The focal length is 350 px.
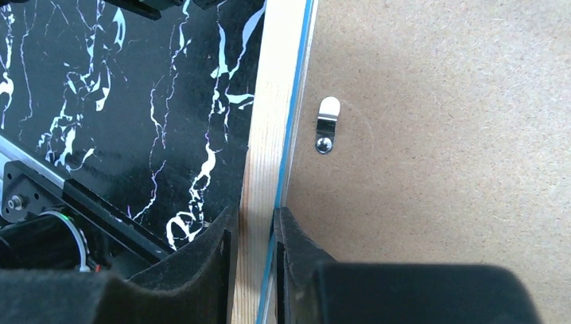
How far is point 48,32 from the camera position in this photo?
26.9 centimetres

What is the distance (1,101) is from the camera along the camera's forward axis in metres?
0.31

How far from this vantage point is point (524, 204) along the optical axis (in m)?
0.17

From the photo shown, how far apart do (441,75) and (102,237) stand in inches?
10.86

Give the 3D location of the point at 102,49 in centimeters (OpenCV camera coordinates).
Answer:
(-13.5, -8.3, 25.1)

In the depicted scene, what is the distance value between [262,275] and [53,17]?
26.2 centimetres

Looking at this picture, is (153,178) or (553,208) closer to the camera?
(553,208)

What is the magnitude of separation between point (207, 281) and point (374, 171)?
0.398ft

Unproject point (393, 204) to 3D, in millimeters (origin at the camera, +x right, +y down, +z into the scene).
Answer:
(54, 22, 174)

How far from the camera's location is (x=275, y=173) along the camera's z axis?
0.473 ft

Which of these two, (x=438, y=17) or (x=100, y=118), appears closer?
(x=438, y=17)

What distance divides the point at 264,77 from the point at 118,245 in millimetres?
217

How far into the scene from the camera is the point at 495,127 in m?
0.16

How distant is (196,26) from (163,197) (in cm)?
12.3

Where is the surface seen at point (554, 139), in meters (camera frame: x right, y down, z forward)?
(0.121, -0.010, 0.157)

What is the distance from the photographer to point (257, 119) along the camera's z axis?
0.14 meters

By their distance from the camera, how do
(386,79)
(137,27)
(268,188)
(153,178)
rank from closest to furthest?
(268,188) < (386,79) < (137,27) < (153,178)

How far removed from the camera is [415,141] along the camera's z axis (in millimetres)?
166

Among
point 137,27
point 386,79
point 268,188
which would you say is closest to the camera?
point 268,188

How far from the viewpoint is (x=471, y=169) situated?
0.16 m

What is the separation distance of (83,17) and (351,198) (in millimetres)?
235

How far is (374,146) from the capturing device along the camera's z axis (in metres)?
0.17

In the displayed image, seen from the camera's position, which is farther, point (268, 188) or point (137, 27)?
point (137, 27)
